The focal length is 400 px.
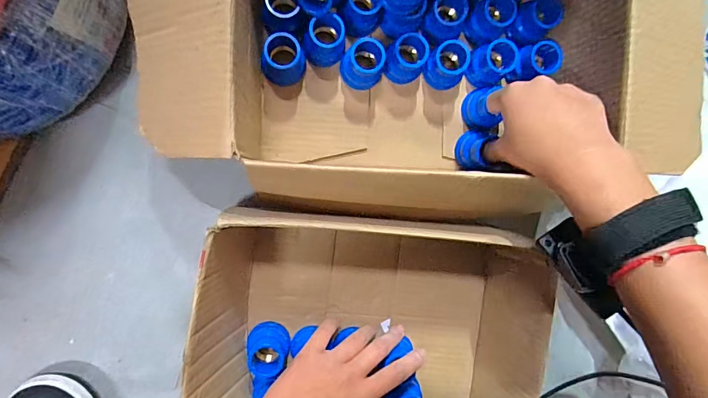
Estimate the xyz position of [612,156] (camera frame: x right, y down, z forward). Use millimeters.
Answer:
(169, -28, 259)

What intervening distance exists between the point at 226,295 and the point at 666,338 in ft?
1.022

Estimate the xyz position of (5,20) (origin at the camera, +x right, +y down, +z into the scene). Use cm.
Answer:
(-23.0, -11.8, 26.2)

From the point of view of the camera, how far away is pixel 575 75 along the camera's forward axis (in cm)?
36.8

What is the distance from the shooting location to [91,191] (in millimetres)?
376

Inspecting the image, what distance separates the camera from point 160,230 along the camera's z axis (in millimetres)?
385

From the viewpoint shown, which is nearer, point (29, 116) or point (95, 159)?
point (29, 116)

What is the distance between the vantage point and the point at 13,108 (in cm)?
31.0

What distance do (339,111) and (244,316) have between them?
22.3cm

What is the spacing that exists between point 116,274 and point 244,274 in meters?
0.126

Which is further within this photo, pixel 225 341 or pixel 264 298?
pixel 264 298

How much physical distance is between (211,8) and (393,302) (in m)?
0.314

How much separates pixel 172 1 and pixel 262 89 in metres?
0.114

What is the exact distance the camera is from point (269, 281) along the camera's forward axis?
39.6 centimetres

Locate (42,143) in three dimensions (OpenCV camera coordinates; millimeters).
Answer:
(-286, -51, 365)

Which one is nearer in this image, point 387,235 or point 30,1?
point 30,1

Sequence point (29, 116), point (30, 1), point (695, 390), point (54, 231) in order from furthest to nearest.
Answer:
point (54, 231)
point (29, 116)
point (30, 1)
point (695, 390)

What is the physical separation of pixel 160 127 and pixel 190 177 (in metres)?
0.083

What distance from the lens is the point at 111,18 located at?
0.330 meters

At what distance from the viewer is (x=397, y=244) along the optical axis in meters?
0.411

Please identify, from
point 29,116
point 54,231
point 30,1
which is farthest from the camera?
point 54,231

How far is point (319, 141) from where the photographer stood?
39.7cm

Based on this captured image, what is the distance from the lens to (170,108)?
0.296 m
